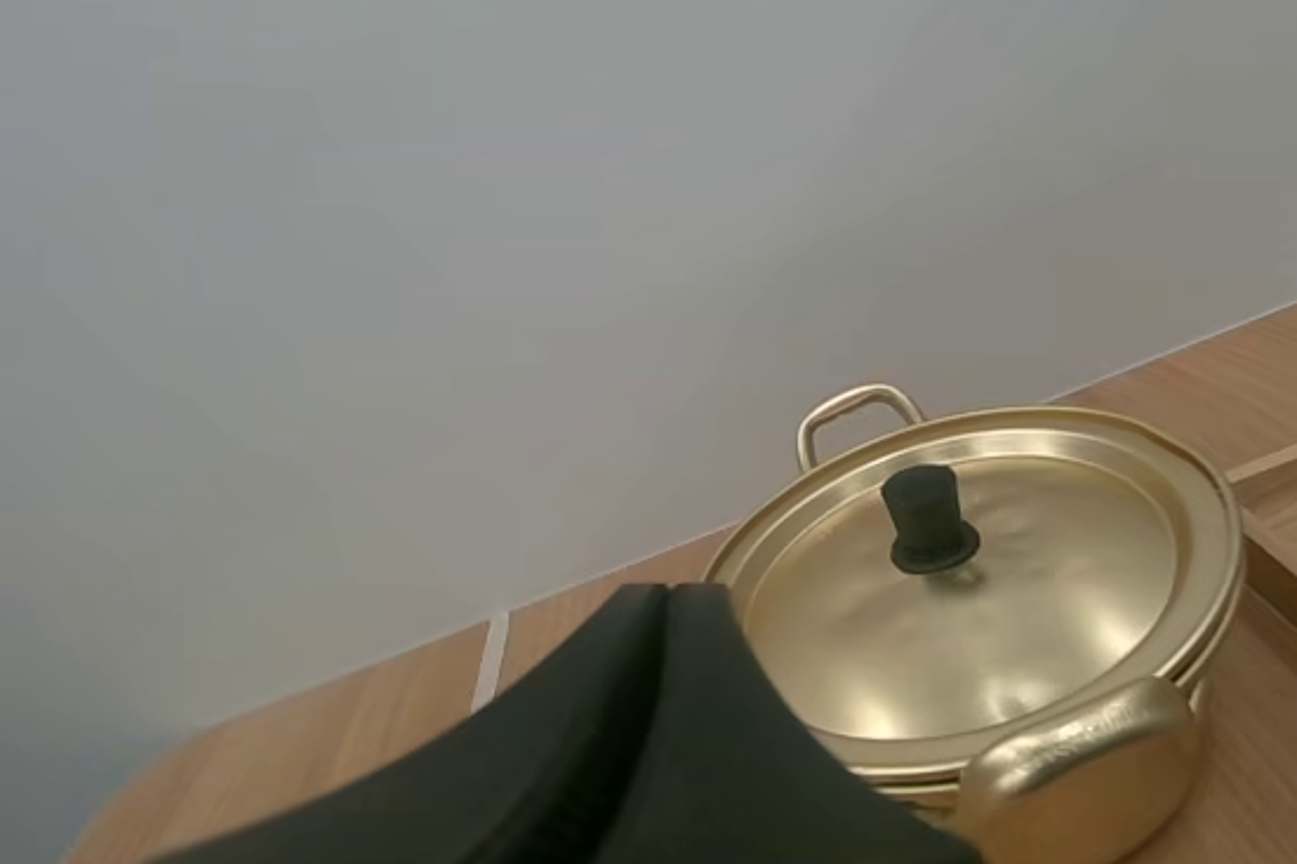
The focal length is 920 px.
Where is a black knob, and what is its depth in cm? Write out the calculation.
Position in the image: (930, 519)
Opposite edges: (922, 464), (938, 573)
Size in pixels = sqrt((938 - 922)**2 + (573 - 464)**2) = 110 px
Physical size ~ 3.3 cm
Depth = focal length * physical size / size in pixels = 920 * 3.3 / 110 = 27.6 cm
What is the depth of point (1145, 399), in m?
0.465
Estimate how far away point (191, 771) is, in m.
0.472
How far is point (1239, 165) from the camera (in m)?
0.463
